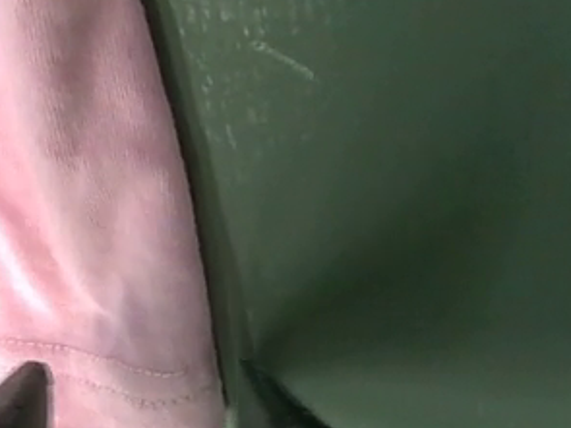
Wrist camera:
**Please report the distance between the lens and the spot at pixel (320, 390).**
approximately 14.5 cm

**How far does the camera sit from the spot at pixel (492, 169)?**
approximately 11.1 cm

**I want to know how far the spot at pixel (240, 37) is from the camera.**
approximately 11.7 cm

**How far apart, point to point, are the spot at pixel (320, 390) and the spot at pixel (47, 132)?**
approximately 6.9 cm

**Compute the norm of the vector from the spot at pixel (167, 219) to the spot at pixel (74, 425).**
approximately 5.6 cm

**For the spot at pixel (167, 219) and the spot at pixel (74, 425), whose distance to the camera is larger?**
the spot at pixel (74, 425)

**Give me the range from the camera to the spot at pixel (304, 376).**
approximately 14.5 cm

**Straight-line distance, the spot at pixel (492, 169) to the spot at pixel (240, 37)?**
approximately 4.1 cm

